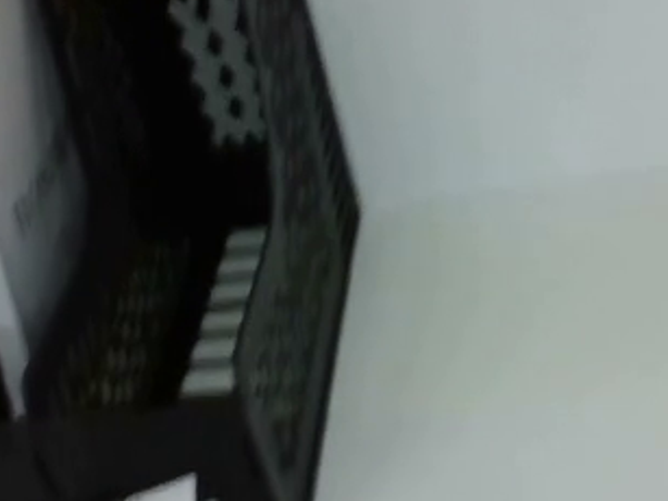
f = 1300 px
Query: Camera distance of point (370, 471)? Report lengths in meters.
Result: 0.544 m
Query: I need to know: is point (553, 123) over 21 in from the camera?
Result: Yes
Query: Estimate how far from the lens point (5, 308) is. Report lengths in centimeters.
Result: 51.5 cm
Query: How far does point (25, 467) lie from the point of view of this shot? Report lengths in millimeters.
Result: 492 mm
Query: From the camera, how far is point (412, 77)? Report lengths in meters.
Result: 0.674 m
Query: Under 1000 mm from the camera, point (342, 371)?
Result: Yes
